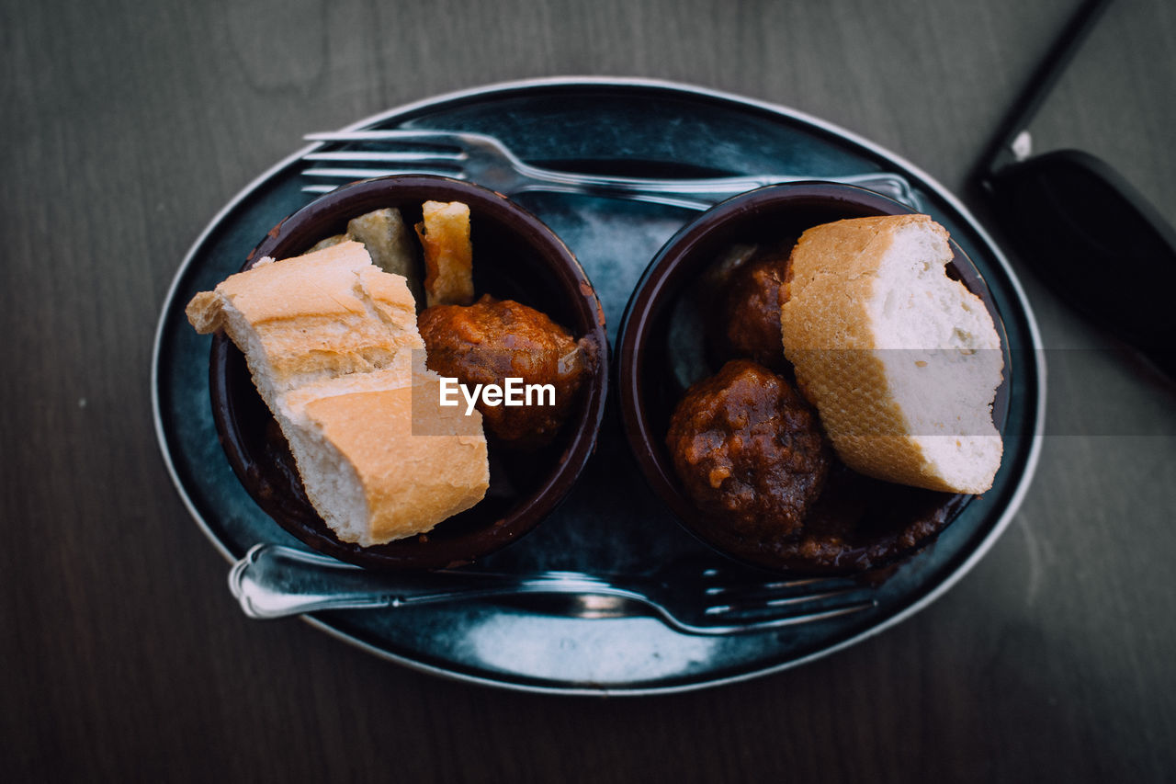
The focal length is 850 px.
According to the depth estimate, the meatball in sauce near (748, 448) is 21.7cm from the camera.
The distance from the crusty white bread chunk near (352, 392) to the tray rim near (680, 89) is 16.1cm.
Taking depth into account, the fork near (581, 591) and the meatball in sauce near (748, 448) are 9.2cm apart.
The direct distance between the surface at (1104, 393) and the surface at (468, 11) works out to 28.1cm.
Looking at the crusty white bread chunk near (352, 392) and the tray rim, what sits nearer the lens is the crusty white bread chunk.
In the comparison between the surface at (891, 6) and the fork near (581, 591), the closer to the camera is the fork near (581, 591).
